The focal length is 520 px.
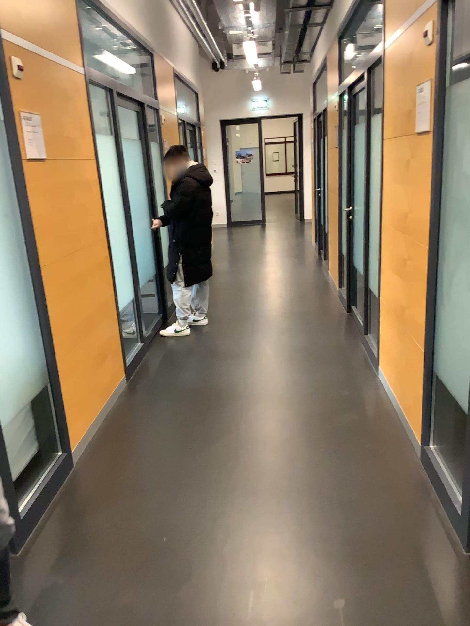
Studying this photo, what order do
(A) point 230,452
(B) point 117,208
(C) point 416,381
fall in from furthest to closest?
1. (B) point 117,208
2. (A) point 230,452
3. (C) point 416,381

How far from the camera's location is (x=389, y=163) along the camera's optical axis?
3.07 m

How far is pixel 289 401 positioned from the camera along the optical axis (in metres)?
3.33

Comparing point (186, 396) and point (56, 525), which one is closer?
point (56, 525)

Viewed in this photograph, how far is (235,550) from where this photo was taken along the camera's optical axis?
81.5 inches

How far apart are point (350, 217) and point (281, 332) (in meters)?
1.31

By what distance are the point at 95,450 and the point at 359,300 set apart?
2734 millimetres

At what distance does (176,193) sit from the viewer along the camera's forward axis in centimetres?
473

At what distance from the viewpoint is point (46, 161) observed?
8.44 ft

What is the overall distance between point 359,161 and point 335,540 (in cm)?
342

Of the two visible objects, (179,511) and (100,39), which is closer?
(179,511)

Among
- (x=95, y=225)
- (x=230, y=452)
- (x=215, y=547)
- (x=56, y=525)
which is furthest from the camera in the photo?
(x=95, y=225)

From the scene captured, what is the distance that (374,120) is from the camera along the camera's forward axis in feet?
13.7

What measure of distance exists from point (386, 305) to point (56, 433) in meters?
2.08

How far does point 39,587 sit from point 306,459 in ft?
4.39

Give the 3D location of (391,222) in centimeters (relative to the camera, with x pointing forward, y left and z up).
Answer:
(314, -95, 50)

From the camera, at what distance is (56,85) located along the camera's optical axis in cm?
270

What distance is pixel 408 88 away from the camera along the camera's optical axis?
2668 millimetres

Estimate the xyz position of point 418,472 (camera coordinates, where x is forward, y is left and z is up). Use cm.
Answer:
(248, -88, -79)

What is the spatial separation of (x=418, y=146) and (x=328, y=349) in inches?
78.8

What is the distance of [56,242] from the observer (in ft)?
8.68

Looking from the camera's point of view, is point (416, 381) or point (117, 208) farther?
point (117, 208)

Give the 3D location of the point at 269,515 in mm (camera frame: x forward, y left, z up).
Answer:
(2260, -153, -912)
